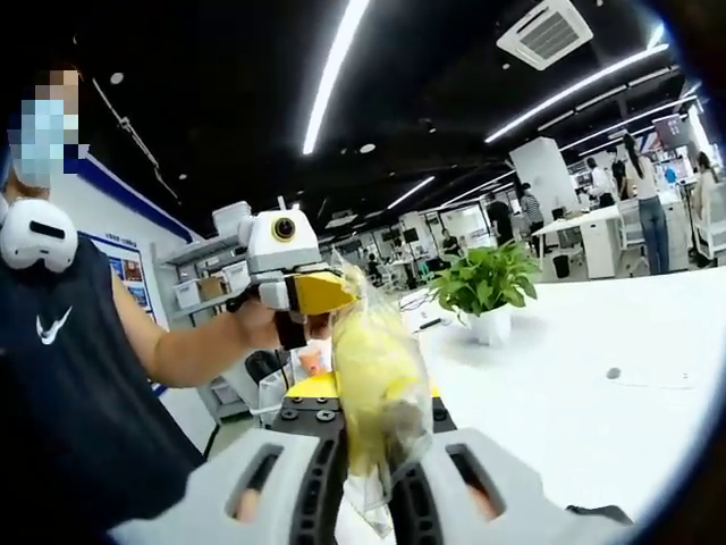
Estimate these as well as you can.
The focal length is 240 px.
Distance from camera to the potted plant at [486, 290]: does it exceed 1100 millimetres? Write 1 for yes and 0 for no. 0
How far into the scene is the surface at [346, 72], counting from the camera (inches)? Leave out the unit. 65.4
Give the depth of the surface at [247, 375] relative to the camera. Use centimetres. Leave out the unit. 130.8
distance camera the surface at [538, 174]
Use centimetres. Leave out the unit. 390.0
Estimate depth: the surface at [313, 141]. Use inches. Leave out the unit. 96.7
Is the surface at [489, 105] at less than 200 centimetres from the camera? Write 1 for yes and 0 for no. 0
